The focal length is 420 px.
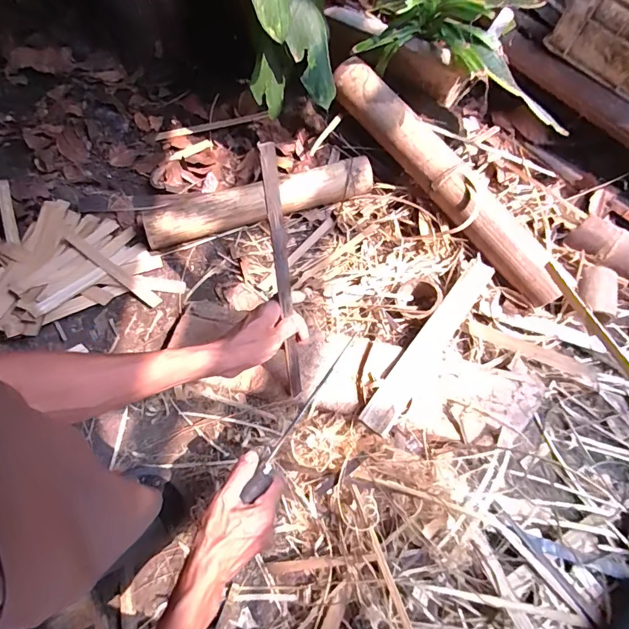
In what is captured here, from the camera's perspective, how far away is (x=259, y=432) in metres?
0.634

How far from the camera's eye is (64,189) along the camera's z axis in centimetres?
85.4

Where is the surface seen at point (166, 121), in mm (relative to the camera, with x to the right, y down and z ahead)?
(-353, -457, 962)

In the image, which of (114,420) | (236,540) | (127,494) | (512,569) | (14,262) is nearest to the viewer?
(127,494)

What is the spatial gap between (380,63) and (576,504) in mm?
781

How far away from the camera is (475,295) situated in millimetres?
708

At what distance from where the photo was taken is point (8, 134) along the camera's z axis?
949 mm

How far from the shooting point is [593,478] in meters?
0.641

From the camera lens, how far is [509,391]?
2.081 feet

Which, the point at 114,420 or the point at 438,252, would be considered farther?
the point at 438,252

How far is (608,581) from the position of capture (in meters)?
0.587

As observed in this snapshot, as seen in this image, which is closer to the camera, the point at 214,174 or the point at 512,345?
the point at 512,345

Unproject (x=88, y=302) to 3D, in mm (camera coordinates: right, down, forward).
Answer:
(-398, -22, 713)

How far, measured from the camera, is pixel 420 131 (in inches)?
31.09

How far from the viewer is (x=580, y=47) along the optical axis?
80.7 centimetres

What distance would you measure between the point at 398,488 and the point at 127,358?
376 mm

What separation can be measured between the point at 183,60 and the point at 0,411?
1.104 metres

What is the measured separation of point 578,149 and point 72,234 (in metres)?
1.016

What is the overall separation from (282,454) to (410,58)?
2.423 ft

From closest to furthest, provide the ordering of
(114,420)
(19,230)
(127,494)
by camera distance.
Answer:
(127,494) < (114,420) < (19,230)

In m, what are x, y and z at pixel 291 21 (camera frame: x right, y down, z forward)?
(-0.041, -0.495, 0.699)

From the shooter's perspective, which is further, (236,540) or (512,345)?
(512,345)

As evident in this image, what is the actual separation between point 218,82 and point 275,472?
3.231 feet
